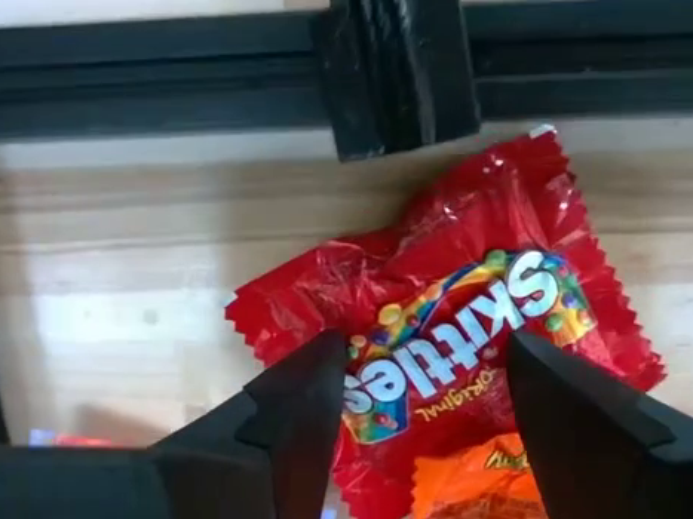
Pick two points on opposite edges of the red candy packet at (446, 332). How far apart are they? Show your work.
True size ≈ 4.8 cm
Endpoints: (391, 227), (500, 433)
Size in the image = sqrt((500 - 391)^2 + (433 - 227)^2) = 233 px
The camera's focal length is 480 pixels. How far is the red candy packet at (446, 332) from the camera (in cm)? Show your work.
Distance = focal length * true size / size in the image = 480 * 4.8 / 233 = 9.9 cm
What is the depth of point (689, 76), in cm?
8.7
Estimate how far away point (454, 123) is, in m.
0.081
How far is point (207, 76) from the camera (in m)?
0.090
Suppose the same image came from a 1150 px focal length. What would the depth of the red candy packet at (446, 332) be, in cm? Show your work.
Distance = focal length * true size / size in the image = 1150 * 4.8 / 233 = 23.7 cm
